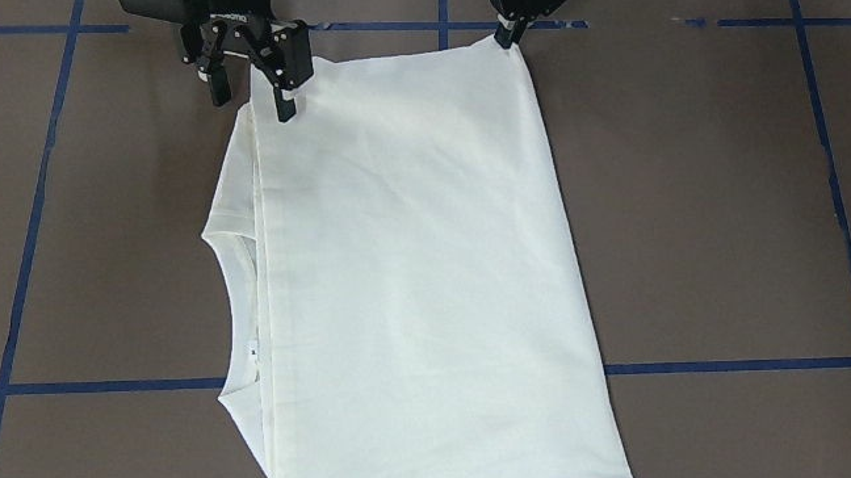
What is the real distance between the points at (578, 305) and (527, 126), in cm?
20.2
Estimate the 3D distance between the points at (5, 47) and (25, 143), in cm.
12.7
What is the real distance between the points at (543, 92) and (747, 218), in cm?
25.0
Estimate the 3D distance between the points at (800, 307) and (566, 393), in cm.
25.2
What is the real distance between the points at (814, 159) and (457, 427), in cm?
47.2
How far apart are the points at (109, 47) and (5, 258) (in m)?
0.252
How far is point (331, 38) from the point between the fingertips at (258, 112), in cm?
12.6
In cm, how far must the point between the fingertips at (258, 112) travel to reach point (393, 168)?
15.0
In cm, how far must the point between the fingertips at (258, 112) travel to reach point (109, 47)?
19.2
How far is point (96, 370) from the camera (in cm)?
81.9
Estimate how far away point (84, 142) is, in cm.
92.0
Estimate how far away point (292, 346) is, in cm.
83.4
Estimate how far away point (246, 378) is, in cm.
81.9
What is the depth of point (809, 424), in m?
0.831
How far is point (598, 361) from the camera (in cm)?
82.7
